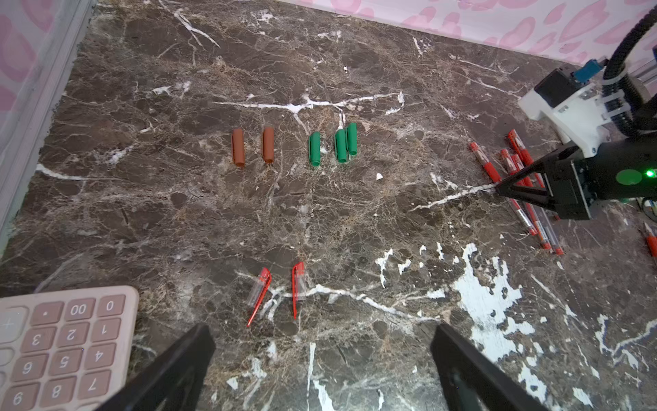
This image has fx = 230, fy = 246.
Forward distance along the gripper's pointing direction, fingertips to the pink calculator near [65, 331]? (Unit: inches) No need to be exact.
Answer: ~2 in
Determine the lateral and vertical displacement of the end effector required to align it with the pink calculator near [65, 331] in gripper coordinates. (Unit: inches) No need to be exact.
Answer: 8 in to the left, 3 in down
